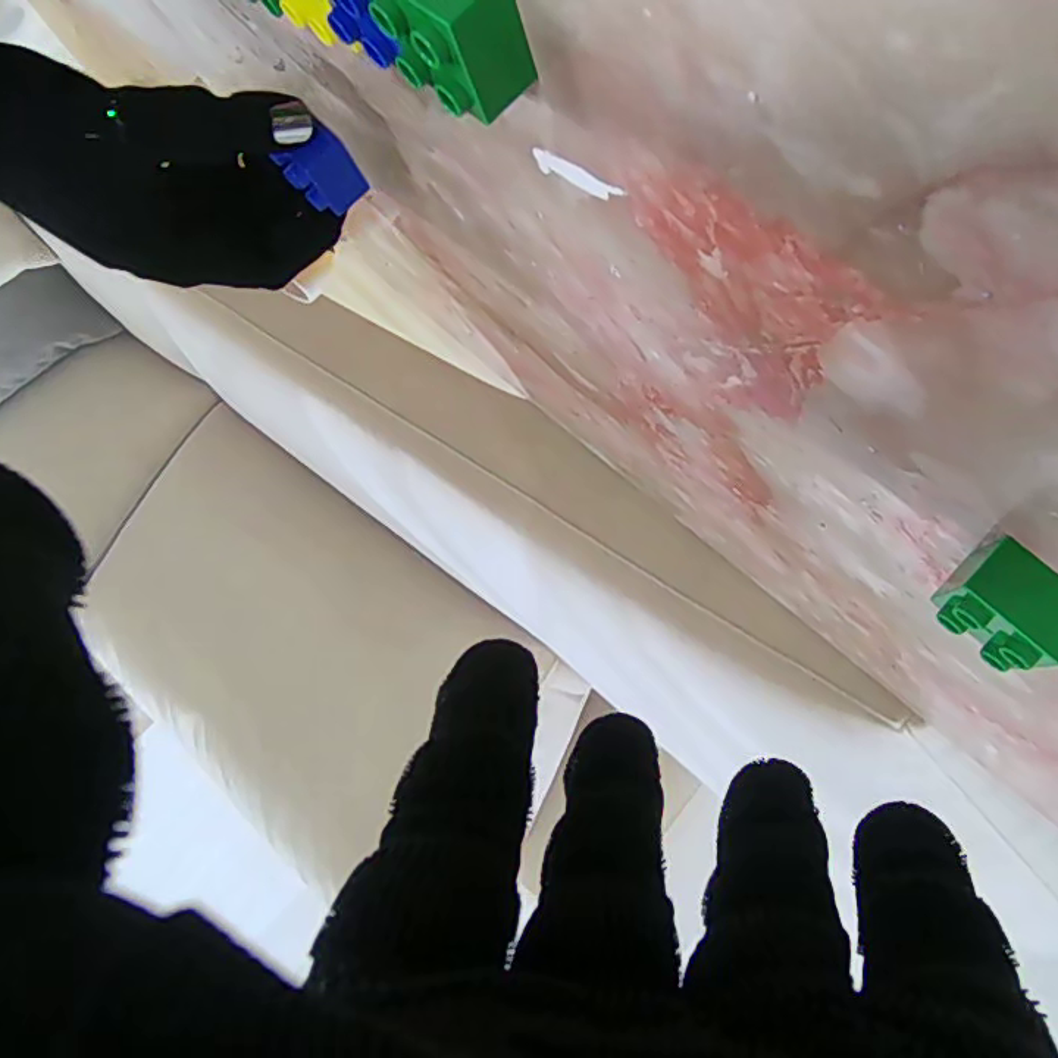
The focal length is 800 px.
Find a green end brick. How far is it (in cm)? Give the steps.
Pixel: (1010, 604)
Opposite edges: (982, 649), (1050, 568)
Size in the image = sqrt((1050 - 982)^2 + (649 - 568)^2) = 106 px
True size: about 3.1 cm
Distance from the camera = focal length * true size / size in the image = 800 * 3.1 / 106 = 23.4 cm
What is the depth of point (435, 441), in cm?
60.3
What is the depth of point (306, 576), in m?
0.59
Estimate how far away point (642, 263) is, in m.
0.26
